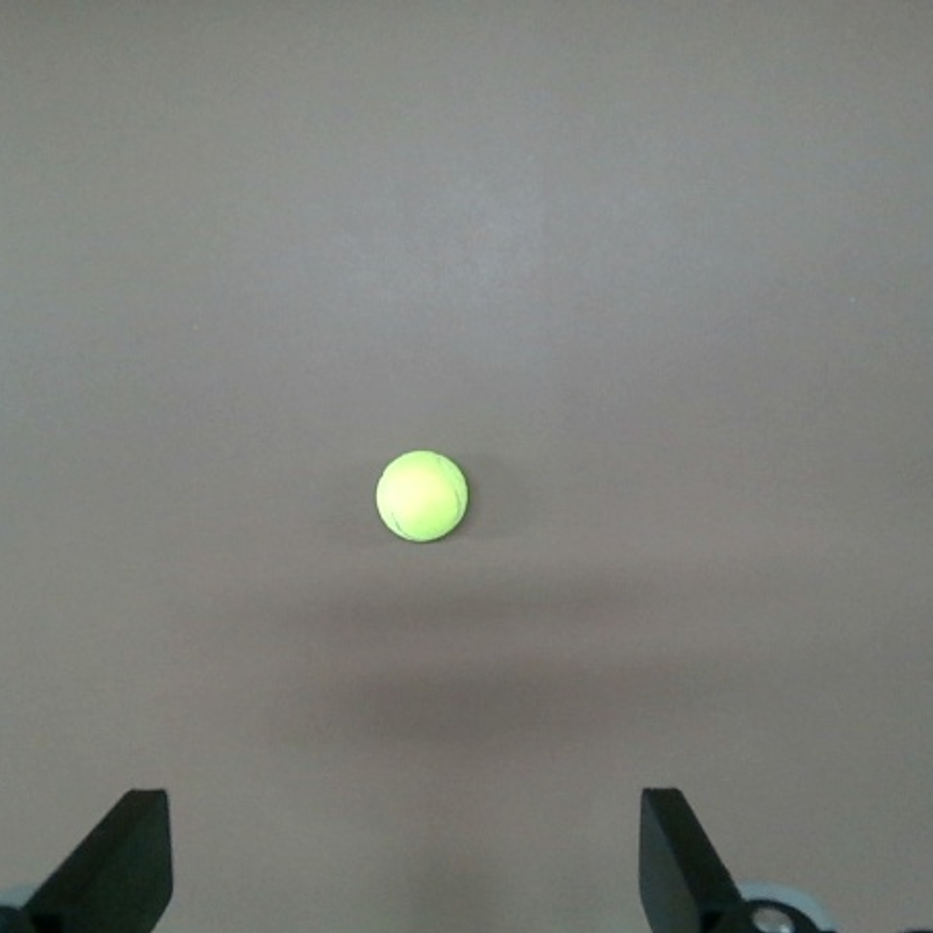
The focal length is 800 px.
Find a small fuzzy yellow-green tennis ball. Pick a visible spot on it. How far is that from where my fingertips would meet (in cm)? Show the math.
Where the fingertips would meet: pixel (409, 805), depth: about 16.4 cm
Small fuzzy yellow-green tennis ball: pixel (423, 485), depth: about 57.1 cm
Forward = object depth - fingertip depth = 57.1 - 16.4 = 40.7 cm
Right of the fingertips: about -1.6 cm
Down from the fingertips: about -7.5 cm
Straight-line distance = sqrt(forward^2 + right^2 + down^2) = sqrt(40.7^2 + (-1.6)^2 + (-7.5)^2) = 41.4 cm
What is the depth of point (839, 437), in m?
0.594
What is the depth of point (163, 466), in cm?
62.6
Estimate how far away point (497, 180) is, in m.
0.580
